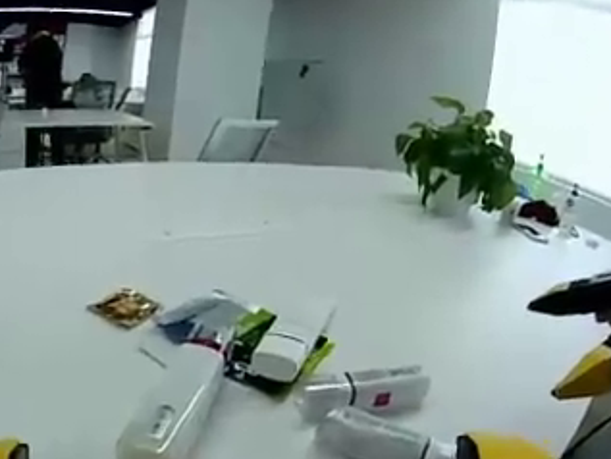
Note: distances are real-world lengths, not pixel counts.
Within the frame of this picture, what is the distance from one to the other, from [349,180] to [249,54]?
2147 millimetres

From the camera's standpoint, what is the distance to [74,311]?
37.5 centimetres

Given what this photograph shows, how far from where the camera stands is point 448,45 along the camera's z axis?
2.607 meters

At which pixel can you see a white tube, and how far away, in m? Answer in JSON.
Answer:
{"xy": [292, 344], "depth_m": 0.346}

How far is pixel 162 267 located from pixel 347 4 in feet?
11.172

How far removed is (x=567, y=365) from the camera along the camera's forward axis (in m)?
0.452

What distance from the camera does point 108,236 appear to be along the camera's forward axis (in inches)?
22.91

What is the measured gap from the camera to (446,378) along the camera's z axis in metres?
0.392

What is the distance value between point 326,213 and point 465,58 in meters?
2.265

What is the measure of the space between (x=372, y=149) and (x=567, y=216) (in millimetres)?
1837

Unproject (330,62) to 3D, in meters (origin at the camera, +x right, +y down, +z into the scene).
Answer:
(0.254, -1.463, 3.382)

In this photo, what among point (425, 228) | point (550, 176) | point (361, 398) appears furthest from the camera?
point (550, 176)

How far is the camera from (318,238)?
0.752 m

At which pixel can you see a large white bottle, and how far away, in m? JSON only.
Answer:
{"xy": [168, 423], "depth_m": 0.224}

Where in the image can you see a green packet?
(255, 336)

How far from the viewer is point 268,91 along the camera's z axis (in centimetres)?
393.1

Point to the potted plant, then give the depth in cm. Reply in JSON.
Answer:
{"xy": [461, 155], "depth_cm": 103.3}

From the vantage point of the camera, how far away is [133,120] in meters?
2.584

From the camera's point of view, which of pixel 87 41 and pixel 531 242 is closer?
pixel 531 242

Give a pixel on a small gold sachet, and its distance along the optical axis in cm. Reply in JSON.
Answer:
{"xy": [124, 307], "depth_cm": 40.4}

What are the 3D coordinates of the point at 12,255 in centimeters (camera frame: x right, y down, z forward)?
(-40.2, 3.0, 45.7)

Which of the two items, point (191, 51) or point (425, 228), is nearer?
point (425, 228)
